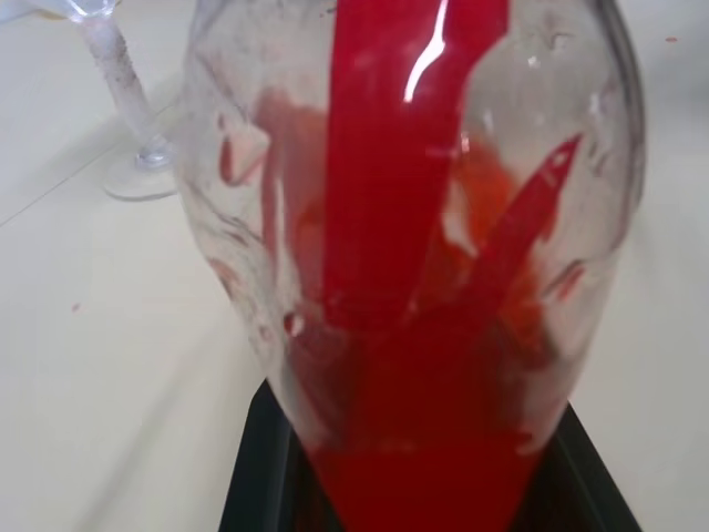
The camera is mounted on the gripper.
### depth from camera for the spot at pixel (288, 469)
roughly 2.4 inches

### please estimate depth for the spot at pixel (301, 484)
roughly 2.4 inches

### How far off is the spot at pixel (132, 423) from whoever took this picture?
roughly 5.9 inches

### Is the spot at pixel (150, 433) less than 10 inches away from where the picture was taken?
yes

### What's the length of the vector from the spot at pixel (132, 423) to the spot at pixel (10, 210)?
roughly 6.7 inches

### Find the real distance, not the image one, between the spot at pixel (100, 511) and the spot at pixel (150, 433).
roughly 1.0 inches

### Please determine whether the spot at pixel (268, 469) is closer to the camera than the spot at pixel (10, 210).
yes

### What distance is the spot at pixel (100, 511) from the camera at?
roughly 5.1 inches

